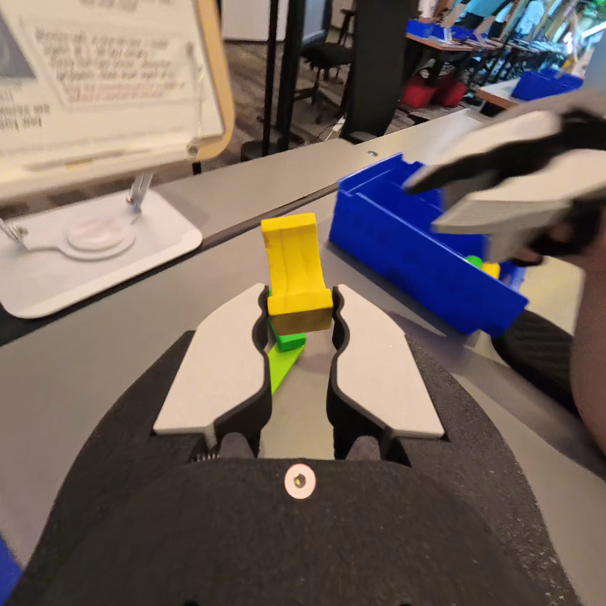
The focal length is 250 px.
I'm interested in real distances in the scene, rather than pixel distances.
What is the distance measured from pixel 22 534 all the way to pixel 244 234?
37.2 cm

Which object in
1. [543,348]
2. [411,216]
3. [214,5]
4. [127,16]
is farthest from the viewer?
[411,216]

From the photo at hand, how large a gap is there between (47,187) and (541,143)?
338mm

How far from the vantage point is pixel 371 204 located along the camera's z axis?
345mm

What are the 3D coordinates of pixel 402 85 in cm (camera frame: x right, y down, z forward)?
(140.1, -305.7, 357.7)

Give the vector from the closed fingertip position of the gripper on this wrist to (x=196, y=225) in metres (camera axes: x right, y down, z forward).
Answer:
(-0.167, -0.113, 0.255)

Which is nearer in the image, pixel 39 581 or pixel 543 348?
pixel 39 581

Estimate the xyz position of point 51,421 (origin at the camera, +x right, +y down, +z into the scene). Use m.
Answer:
(-0.218, 0.103, 0.220)

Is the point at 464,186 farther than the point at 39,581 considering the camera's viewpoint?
Yes

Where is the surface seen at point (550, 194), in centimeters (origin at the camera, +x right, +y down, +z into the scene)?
(12.2, -5.3, 12.5)

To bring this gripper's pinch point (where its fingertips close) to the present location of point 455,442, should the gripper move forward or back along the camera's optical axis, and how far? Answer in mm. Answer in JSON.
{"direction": "back", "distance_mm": 84}

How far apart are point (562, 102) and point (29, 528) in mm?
458

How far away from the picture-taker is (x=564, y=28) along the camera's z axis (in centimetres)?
431.7

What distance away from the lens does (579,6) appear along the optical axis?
426.3cm

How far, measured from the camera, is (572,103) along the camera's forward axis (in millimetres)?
154

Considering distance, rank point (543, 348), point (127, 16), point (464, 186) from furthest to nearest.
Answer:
1. point (543, 348)
2. point (127, 16)
3. point (464, 186)

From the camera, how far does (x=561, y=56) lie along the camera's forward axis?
415.1cm

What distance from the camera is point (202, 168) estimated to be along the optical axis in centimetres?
179.8

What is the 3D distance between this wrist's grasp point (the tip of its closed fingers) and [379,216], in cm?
25.4

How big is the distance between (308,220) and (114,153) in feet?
0.687

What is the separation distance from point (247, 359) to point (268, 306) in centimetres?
4.5

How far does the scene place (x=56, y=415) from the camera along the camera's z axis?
22.4cm

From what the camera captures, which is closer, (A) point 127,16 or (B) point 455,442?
(B) point 455,442

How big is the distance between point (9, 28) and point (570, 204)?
13.68 inches

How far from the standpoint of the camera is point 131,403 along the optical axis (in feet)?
0.221

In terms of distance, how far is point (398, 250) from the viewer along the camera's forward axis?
0.361 meters

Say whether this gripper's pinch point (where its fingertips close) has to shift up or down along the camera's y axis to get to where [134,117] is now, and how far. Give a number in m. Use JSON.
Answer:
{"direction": "up", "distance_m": 0.158}
